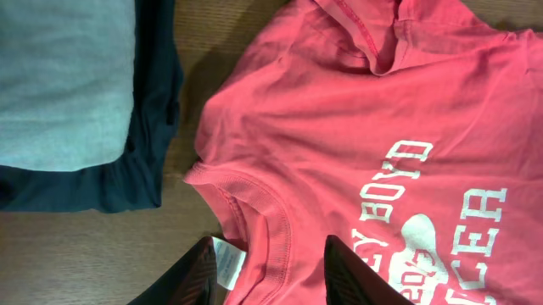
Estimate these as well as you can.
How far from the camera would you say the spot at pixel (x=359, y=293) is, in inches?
About 2.4 in.
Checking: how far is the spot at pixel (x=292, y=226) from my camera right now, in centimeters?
About 24.7 cm.
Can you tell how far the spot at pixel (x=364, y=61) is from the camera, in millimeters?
About 221 mm.
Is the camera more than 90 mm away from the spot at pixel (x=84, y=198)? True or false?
True.
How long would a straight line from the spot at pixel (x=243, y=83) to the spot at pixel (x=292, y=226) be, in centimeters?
About 13.1 cm.
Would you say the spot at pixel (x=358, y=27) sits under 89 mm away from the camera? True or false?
False.
